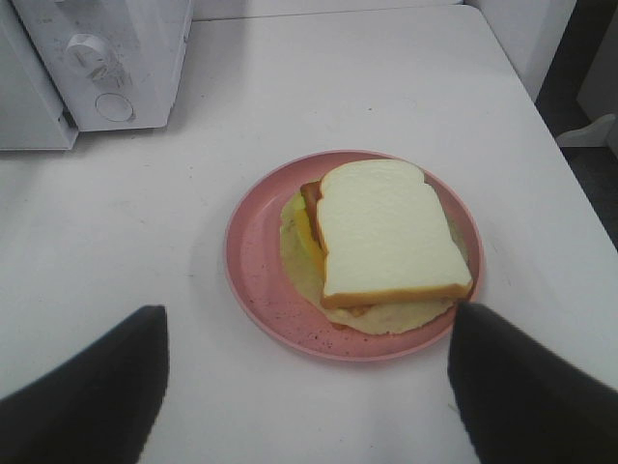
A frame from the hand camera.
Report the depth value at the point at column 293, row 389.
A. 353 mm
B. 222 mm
A
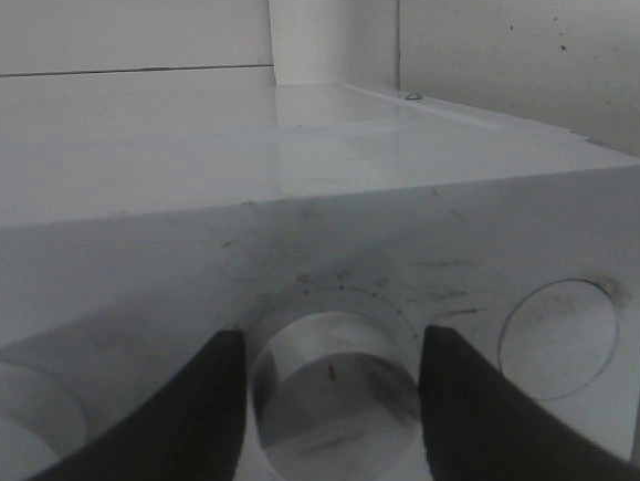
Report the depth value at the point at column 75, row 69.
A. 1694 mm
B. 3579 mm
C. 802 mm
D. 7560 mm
C
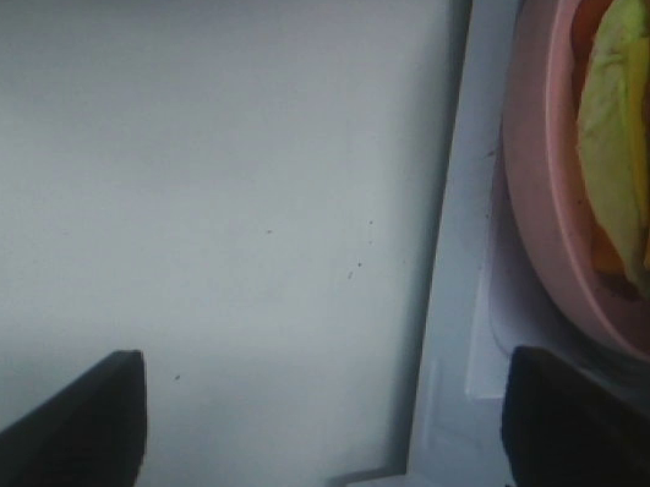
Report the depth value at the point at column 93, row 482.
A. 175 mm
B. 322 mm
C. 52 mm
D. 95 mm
D
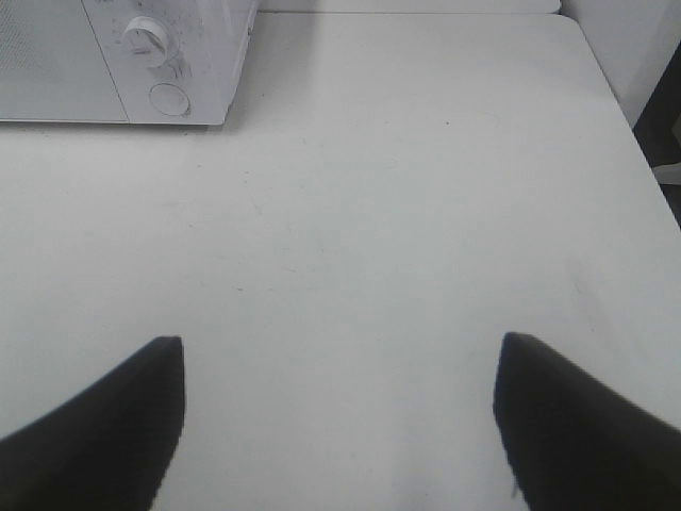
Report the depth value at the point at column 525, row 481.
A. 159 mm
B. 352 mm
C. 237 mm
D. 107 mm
D
